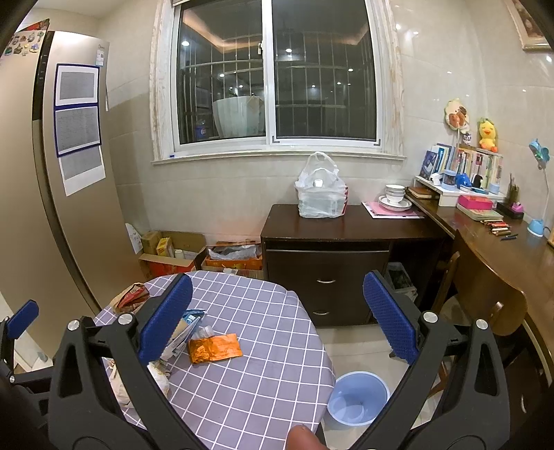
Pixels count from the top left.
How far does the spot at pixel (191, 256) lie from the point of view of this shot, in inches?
Approximately 57.5 inches.

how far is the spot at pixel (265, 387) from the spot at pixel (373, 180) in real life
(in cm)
approx 117.3 centimetres

